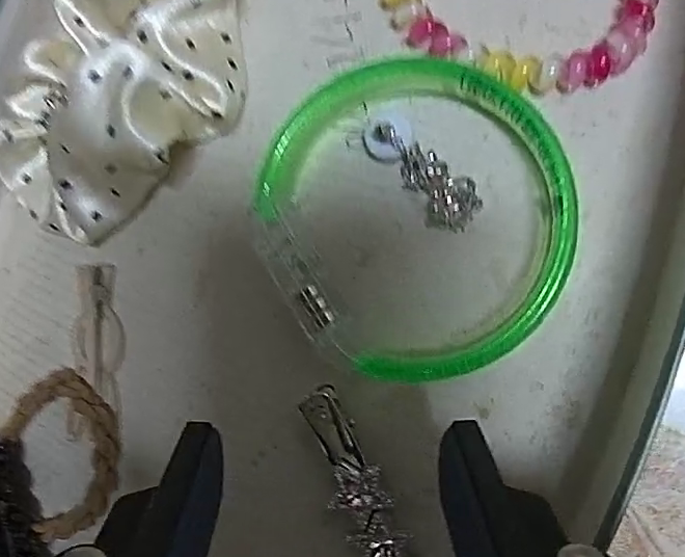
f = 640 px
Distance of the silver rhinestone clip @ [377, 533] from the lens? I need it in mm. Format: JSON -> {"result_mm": 154}
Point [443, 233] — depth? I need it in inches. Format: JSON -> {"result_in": 6.1}
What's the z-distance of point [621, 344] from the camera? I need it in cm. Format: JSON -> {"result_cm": 14.1}
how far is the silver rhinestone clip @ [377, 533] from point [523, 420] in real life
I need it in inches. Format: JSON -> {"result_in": 1.8}
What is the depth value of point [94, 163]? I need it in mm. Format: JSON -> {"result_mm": 154}
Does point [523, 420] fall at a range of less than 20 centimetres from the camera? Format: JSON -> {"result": true}
